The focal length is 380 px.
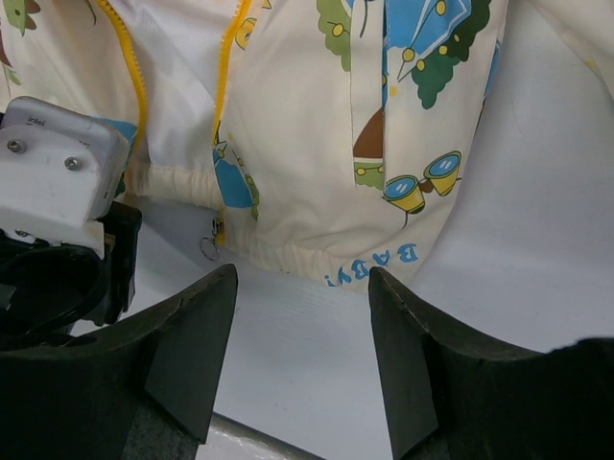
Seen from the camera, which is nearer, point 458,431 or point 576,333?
point 458,431

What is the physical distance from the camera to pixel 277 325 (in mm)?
290

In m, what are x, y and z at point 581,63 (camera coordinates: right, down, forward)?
(0.136, -0.083, 0.190)

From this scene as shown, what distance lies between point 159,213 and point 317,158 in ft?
0.539

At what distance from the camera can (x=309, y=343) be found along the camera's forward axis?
28.5 cm

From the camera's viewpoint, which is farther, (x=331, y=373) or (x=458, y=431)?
(x=331, y=373)

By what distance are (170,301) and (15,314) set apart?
0.119 meters

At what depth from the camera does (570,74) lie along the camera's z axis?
19.2 centimetres

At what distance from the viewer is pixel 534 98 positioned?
7.87 inches

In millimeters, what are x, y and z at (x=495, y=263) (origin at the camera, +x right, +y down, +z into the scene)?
(110, 21, 228)

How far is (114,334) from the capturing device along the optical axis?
80mm

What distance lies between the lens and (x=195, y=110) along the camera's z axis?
0.263 metres

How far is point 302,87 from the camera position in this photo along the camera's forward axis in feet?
0.619

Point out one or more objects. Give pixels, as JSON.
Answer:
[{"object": "hem", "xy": [379, 264]}, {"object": "ring", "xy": [208, 247]}]

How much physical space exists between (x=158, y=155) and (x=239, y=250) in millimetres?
96

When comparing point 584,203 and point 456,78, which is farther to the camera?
point 584,203

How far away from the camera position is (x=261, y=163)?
21.1cm
